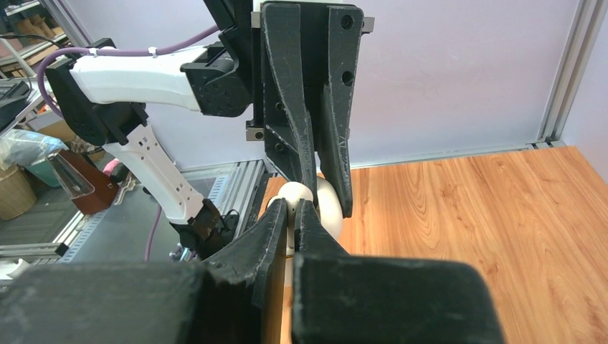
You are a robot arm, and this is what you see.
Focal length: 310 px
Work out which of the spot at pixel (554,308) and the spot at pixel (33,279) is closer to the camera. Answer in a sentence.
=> Between the spot at pixel (554,308) and the spot at pixel (33,279), the one more in the foreground is the spot at pixel (33,279).
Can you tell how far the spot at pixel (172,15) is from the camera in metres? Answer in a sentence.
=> The distance from the camera to the spot at pixel (172,15) comes out to 0.646 m.
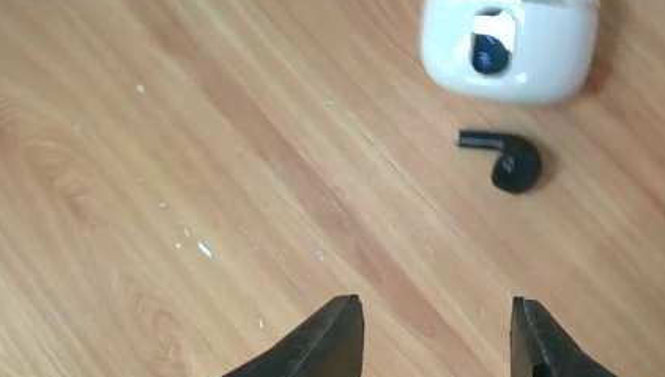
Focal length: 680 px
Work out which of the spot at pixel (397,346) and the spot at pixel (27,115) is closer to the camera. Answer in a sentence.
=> Between the spot at pixel (397,346) and the spot at pixel (27,115), the one more in the foreground is the spot at pixel (397,346).
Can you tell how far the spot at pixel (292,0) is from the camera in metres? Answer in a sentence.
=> The distance from the camera to the spot at pixel (292,0) comes out to 0.256 m.
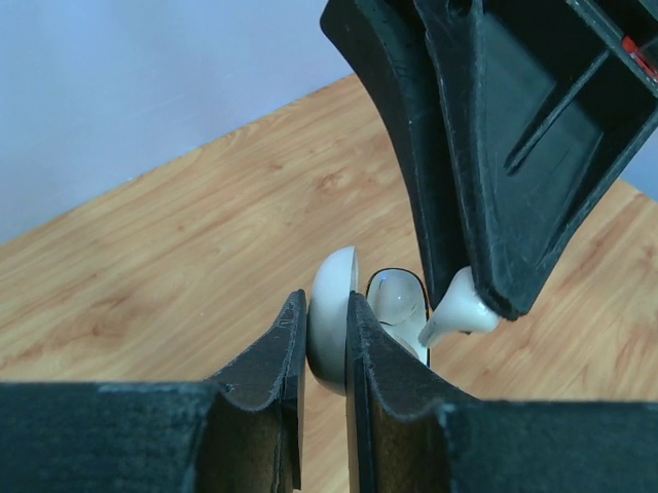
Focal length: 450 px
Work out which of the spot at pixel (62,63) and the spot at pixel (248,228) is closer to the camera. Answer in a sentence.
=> Between the spot at pixel (62,63) and the spot at pixel (248,228), the one more in the foreground is the spot at pixel (62,63).
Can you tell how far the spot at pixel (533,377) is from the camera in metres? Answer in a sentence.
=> The distance from the camera to the spot at pixel (533,377) comes out to 0.460 m.
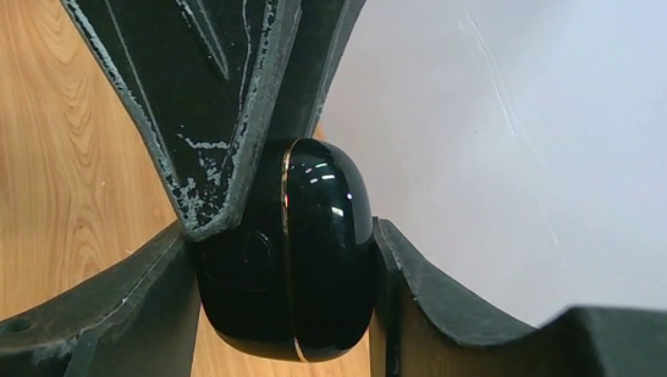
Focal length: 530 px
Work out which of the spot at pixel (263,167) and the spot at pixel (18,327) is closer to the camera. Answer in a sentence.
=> Between the spot at pixel (263,167) and the spot at pixel (18,327), the one more in the foreground is the spot at pixel (18,327).
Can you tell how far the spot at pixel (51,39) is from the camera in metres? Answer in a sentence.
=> The distance from the camera to the spot at pixel (51,39) comes out to 0.460 m.
